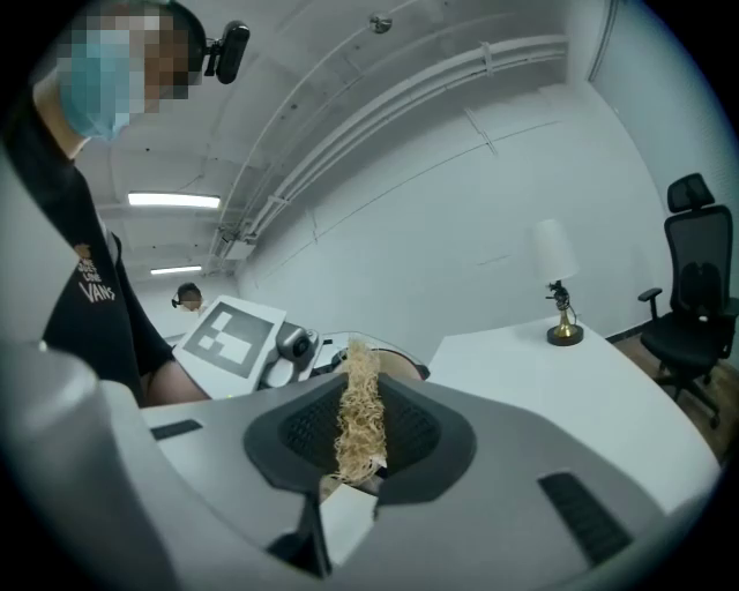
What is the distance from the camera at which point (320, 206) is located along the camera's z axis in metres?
2.45

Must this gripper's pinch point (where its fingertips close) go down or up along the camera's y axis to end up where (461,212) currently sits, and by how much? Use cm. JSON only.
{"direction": "up", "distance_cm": 79.8}

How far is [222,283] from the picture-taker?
4411 mm

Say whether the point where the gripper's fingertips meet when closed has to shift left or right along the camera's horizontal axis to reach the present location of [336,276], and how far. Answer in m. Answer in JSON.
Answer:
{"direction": "left", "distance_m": 0.445}

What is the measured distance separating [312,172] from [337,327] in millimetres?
2168

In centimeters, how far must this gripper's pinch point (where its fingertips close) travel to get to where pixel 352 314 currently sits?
229.7

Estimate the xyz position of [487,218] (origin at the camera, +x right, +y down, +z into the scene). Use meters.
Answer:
(1.098, -0.661, 1.350)

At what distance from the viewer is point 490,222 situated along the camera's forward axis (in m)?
1.35

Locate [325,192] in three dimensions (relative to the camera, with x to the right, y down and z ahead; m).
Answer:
(-0.649, -1.479, 2.374)

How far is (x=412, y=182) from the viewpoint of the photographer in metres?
1.68

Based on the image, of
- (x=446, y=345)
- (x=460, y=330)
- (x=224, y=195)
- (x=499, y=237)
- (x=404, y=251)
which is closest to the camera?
(x=446, y=345)

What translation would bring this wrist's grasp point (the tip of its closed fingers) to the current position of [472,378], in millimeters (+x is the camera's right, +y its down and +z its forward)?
(321, 211, 339)

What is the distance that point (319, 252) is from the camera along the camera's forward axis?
2.58m

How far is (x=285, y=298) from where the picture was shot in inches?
128.54

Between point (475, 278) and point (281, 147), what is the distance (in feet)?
10.64

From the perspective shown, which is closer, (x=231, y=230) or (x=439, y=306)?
(x=439, y=306)

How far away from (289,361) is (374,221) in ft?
6.83

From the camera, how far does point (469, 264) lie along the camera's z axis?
150.9 cm

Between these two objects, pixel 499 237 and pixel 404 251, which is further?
pixel 404 251

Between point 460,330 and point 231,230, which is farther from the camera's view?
point 231,230

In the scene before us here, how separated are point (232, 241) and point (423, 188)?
3587 mm

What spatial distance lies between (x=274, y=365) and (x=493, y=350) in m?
0.70

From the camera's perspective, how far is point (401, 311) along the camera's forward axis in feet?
6.46

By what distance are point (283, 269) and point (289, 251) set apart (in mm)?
410

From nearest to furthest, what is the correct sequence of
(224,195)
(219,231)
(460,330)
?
(460,330) → (224,195) → (219,231)

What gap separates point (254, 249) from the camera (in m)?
3.87

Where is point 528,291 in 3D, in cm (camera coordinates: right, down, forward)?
(143.3, 0.8, 123.6)
